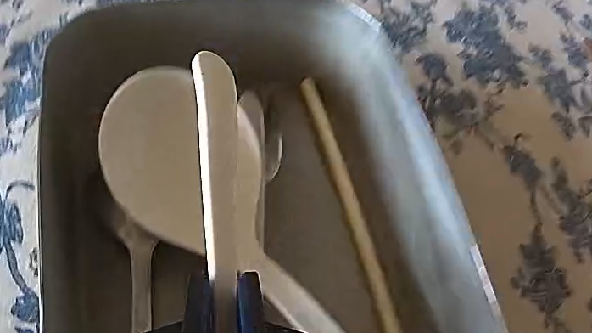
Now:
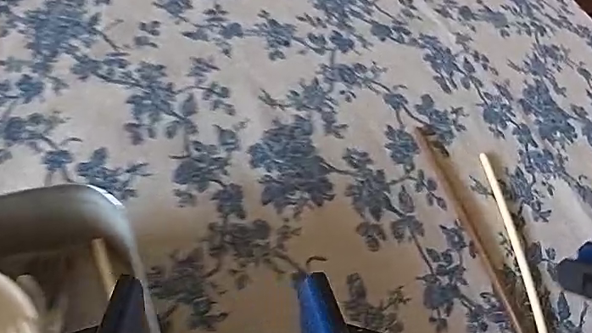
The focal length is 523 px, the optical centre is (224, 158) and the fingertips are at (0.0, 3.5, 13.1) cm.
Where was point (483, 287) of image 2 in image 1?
out of view
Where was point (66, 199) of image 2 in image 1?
[294, 13]
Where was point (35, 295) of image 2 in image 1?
[256, 119]
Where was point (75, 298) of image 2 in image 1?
[287, 142]
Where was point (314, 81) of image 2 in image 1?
out of view
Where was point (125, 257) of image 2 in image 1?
[347, 97]
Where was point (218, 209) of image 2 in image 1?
[425, 73]
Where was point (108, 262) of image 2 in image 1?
[322, 107]
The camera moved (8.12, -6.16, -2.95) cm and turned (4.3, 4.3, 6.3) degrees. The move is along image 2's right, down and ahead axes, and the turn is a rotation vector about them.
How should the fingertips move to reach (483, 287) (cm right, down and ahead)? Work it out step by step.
Match in image 1: out of view, so can't triangulate
Estimated depth ≈ 26.6 cm
Right of the camera ≈ 14.8 cm
Down from the camera ≈ 7.4 cm
Offset = (right, down, depth) - fingertips = (14.8, 7.4, 26.6) - (0.0, 3.5, 13.1) = (14.8, 3.9, 13.5) cm
Between the fingers? no
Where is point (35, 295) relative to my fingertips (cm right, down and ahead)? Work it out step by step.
Match in image 1: (256, 119)
Lens distortion: too large to triangulate
Estimated depth ≈ 22.6 cm
Right of the camera ≈ -8.8 cm
Down from the camera ≈ 6.3 cm
Offset = (right, down, depth) - fingertips = (-8.8, 6.3, 22.6) - (0.0, 3.5, 13.1) = (-8.8, 2.8, 9.5) cm
Between the fingers? no
